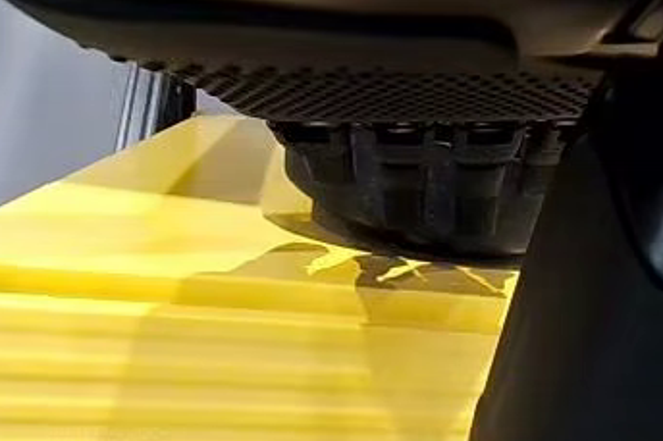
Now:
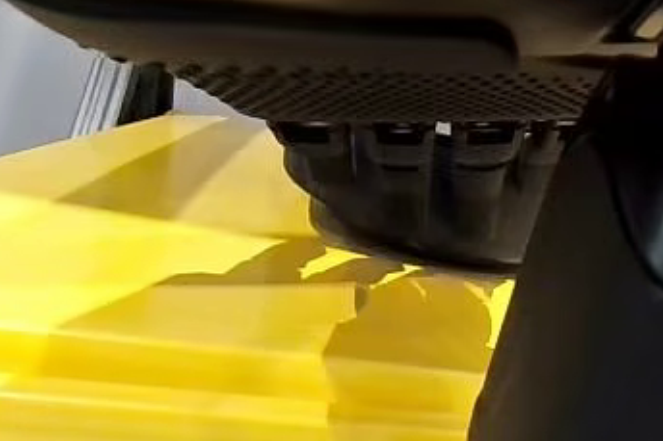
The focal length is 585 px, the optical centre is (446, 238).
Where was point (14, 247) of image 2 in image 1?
[185, 206]
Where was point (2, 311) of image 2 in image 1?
[206, 245]
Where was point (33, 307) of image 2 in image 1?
[223, 243]
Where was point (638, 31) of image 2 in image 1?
on the gripper
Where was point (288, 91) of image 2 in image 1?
on the gripper
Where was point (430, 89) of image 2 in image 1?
on the gripper
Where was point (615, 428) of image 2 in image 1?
on the gripper
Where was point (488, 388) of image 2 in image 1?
on the gripper
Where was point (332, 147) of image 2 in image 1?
on the gripper
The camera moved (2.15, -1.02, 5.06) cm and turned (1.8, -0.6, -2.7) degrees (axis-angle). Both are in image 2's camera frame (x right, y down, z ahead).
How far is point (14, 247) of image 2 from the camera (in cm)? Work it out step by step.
Same point in image 1: (185, 206)
Lens distortion: small
Corrected for the turn = (185, 206) rotated by (-1.8, 0.6, 2.7) degrees = (194, 212)
Shift in x = 194 - 14 = 180 px
Pixels from centre = 194 - 446 = -252 px
Depth = (focal length * move right - pixels from centre * move ahead) / shift = (585 * 2.15 - (-252) * 5.06) / 180 = (1257.75 - (-1275.12)) / 180 = 2532.87 / 180 = 14.1 cm
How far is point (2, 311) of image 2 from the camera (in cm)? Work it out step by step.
Same point in image 1: (206, 245)
Lens distortion: small
Corrected for the turn = (206, 245) rotated by (-1.8, 0.6, 2.7) degrees = (212, 252)
Shift in x = 212 - 2 = 210 px
Pixels from centre = 212 - 446 = -234 px
Depth = (focal length * move right - pixels from centre * move ahead) / shift = (585 * 2.15 - (-234) * 5.06) / 210 = (1257.75 - (-1184.04)) / 210 = 2441.79 / 210 = 11.6 cm
